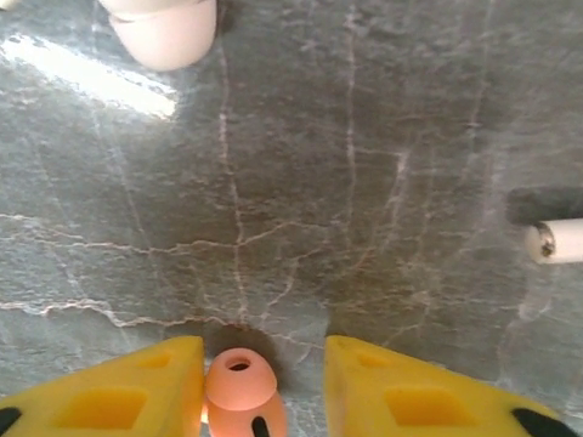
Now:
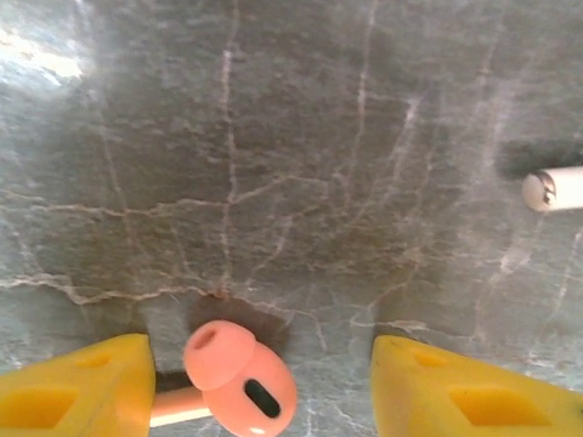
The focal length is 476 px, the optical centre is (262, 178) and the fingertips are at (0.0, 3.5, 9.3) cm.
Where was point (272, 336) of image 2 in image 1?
[290, 366]
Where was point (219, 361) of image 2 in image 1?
[237, 386]
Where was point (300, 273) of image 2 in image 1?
[311, 310]
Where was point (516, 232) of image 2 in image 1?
[531, 280]
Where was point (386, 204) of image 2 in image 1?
[388, 249]
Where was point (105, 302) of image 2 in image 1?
[140, 326]
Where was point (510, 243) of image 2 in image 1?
[526, 291]
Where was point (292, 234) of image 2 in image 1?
[299, 274]
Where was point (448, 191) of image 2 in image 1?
[450, 238]
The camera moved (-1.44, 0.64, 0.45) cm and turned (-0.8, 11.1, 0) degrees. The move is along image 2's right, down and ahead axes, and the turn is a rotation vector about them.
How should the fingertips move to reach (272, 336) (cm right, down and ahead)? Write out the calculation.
Same point in image 1: (290, 366)
Lens distortion: small
Corrected for the turn = (290, 366) rotated by (0.8, -11.1, 0) degrees = (197, 360)
Disparity in x = 197 - 272 = -75 px
Pixels from centre = 197 - 262 = -65 px
Depth = (focal length * move right - pixels from centre * move ahead) / disparity = (476 * (-1.44) - (-65) * 0.45) / (-75) = (-685.44 - (-29.25)) / (-75) = -656.19 / (-75) = 8.7 cm
Right of the camera = (x - centre x) * depth / focal length = (272 - 262) * 8.7 / 476 = 0.2 cm
Down from the camera = (y - centre y) * depth / focal length = (336 - 178) * 8.7 / 476 = 2.9 cm
Offset = (right, down, depth) - fingertips = (0.2, 2.9, 8.7) - (0.0, 3.5, 9.3) = (0.2, -0.6, -0.6) cm
Between the fingers? yes
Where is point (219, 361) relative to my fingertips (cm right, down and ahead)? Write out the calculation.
Same point in image 1: (237, 386)
Lens distortion: small
Corrected for the turn = (237, 386) rotated by (0.8, -11.1, 0) degrees = (143, 384)
Disparity in x = 143 - 219 = -76 px
Pixels from centre = 143 - 262 = -119 px
Depth = (focal length * move right - pixels from centre * move ahead) / disparity = (476 * (-1.44) - (-119) * 0.45) / (-76) = (-685.44 - (-53.55)) / (-76) = -631.89 / (-76) = 8.3 cm
Right of the camera = (x - centre x) * depth / focal length = (219 - 262) * 8.3 / 476 = -0.7 cm
Down from the camera = (y - centre y) * depth / focal length = (361 - 178) * 8.3 / 476 = 3.2 cm
Offset = (right, down, depth) - fingertips = (-0.7, 3.2, 8.3) - (0.0, 3.5, 9.3) = (-0.7, -0.3, -1.0) cm
Between the fingers? yes
